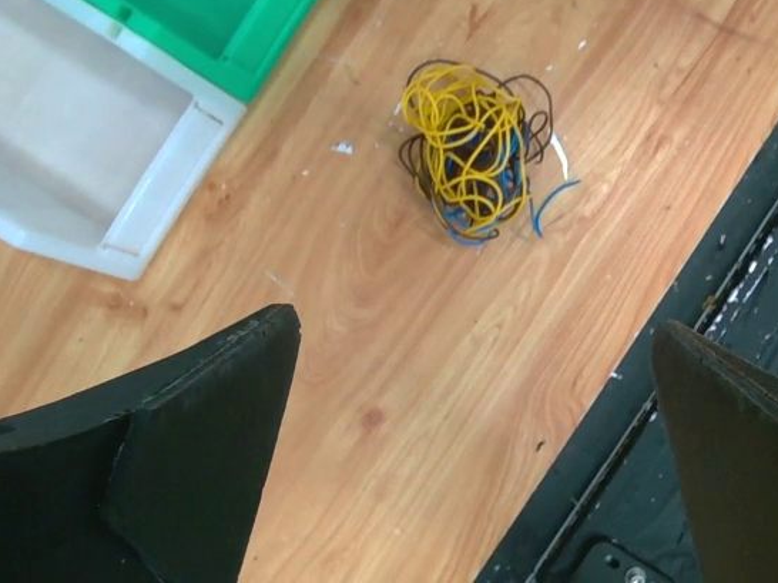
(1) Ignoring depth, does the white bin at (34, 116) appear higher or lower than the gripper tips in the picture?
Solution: Higher.
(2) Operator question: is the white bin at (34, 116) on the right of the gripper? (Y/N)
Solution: N.
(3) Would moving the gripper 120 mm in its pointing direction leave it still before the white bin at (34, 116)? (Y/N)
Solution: Y.
